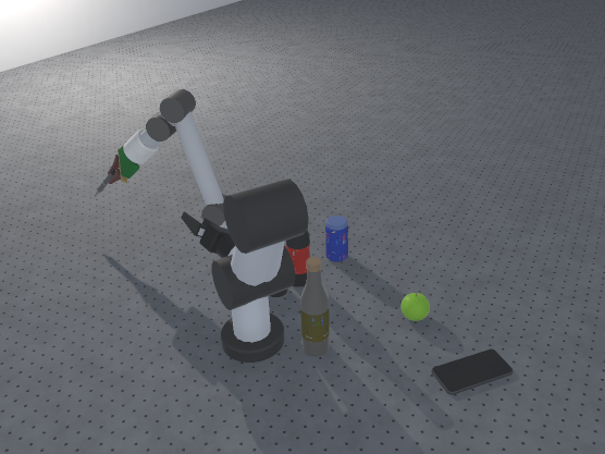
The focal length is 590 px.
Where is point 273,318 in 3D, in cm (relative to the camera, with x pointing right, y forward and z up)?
(-6.5, 135.3, -20.9)

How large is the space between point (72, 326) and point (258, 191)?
66.9 cm

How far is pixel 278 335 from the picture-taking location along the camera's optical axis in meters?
1.30

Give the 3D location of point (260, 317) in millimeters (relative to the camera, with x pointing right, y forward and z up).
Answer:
(-89, 1263, -192)

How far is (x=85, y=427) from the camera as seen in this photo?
1.15 m

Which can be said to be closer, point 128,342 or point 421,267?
point 128,342

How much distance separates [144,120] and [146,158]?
101.4 cm

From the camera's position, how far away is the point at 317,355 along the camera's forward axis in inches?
50.83

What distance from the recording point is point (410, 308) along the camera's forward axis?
4.419 feet

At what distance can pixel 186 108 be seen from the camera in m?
1.51

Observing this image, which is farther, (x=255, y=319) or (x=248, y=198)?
(x=255, y=319)

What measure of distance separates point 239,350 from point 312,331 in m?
0.16

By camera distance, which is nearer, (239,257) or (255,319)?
(239,257)

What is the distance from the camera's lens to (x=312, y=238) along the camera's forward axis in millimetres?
1702

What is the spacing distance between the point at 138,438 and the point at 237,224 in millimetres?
455

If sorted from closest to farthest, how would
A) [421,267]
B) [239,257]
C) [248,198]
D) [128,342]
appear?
[248,198]
[239,257]
[128,342]
[421,267]

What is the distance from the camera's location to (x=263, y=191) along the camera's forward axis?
1.03m

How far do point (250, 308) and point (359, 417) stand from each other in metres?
0.31

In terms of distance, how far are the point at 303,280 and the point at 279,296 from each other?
0.07 metres

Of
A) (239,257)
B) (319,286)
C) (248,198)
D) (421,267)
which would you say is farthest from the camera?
(421,267)

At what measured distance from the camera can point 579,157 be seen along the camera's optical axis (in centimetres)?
212.5

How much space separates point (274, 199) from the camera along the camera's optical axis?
101.6cm

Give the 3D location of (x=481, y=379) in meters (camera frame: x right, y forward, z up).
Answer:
(0.369, 1.205, -0.314)
